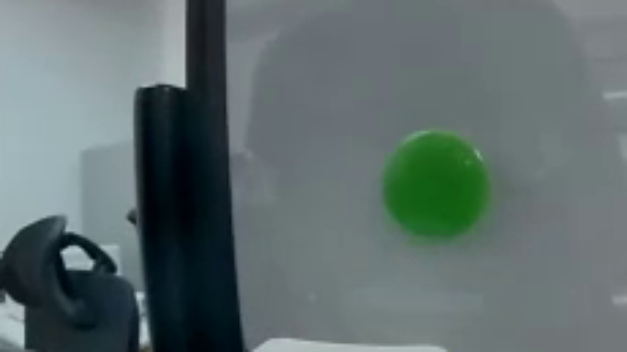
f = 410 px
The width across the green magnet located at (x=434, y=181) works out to 3 centimetres.
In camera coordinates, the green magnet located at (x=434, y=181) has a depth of 12 centimetres.
